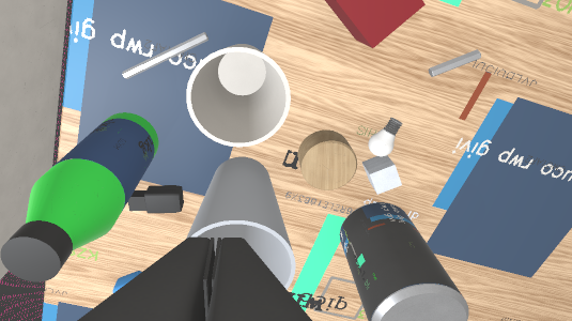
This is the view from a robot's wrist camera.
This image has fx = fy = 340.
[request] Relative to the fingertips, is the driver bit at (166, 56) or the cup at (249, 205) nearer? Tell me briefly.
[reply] It's the cup.
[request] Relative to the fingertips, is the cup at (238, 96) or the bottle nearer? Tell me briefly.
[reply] It's the bottle.
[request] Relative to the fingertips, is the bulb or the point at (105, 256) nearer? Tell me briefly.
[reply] It's the bulb.
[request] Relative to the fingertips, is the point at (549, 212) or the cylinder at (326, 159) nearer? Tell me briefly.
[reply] It's the cylinder at (326, 159).
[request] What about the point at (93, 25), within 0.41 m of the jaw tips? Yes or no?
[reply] yes
